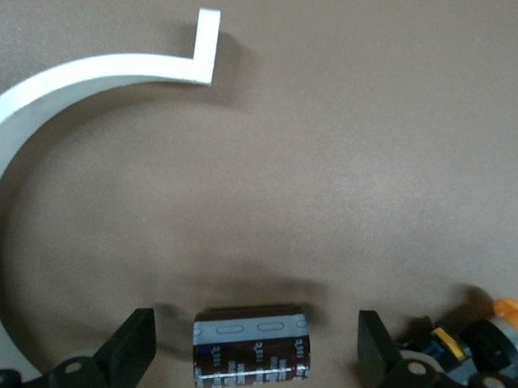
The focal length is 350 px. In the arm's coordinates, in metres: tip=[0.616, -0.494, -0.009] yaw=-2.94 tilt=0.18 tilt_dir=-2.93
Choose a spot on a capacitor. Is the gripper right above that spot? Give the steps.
Capacitor: pixel (251, 353)
Where the gripper would land: (256, 330)
Offset right in the image ≈ -0.006 m
Offset up in the image ≈ 0.006 m (measured parallel to the ground, though from here the point appears below the landing spot)
Image right, in the arm's axes = (cos(yaw), sin(yaw)) = (cos(-2.94), sin(-2.94)) = (-0.980, -0.200)
Image up, in the arm's axes = (-sin(yaw), cos(yaw)) = (0.200, -0.980)
Move = offset right × image right + offset up × image up = -0.006 × (-0.980, -0.200) + 0.006 × (0.200, -0.980) = (0.007, -0.005) m
Goal = tip + move = (0.616, -0.494) + (0.007, -0.005) = (0.623, -0.499) m
Distance to move = √(0.007² + (-0.005)²) = 0.009 m
Lined up (within 0.02 m)? 0.009 < 0.02, so yes
